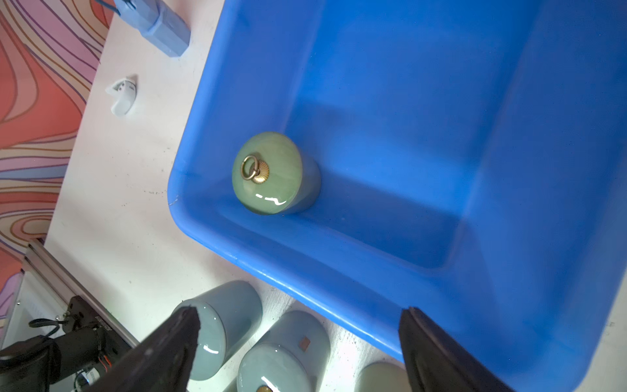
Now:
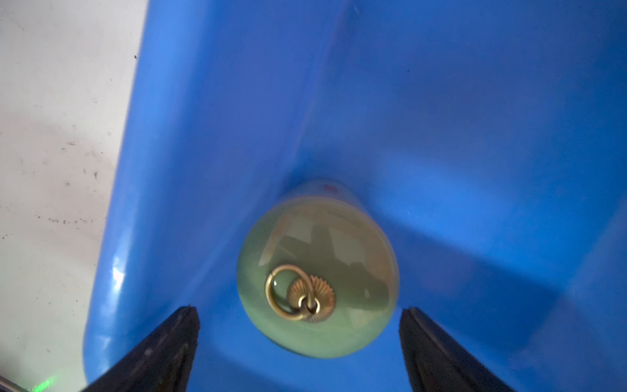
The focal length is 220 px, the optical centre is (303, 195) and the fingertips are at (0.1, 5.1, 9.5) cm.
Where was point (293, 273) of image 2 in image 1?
[252, 159]
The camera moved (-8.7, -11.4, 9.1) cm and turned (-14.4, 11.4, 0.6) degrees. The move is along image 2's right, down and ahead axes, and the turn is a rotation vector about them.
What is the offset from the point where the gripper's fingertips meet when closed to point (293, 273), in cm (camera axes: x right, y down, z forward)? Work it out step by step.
Match in image 1: (252, 159)
Lens distortion: small
With the camera's turn undone = (252, 159) rotated by (14.4, -11.4, -0.6) degrees = (196, 94)
Shift in y = 94 − 273 = -179 px
Pixels from centre = 94 − 195 = -101 px
Depth = (focal length × move down − pixels from centre × move ahead) / shift = (220 × (-11.4) − (-101) × 9.1) / (-179) = (-2508 − (-919.1)) / (-179) = -1588.9 / (-179) = 8.9 cm
Right of the camera ≈ -0.4 cm
Down from the camera ≈ 2.9 cm
From the fingertips = (right, down, depth) − fingertips = (-0.4, 2.9, 8.9) − (0.1, 5.1, 9.5) = (-0.5, -2.2, -0.6) cm
Between the fingers? no
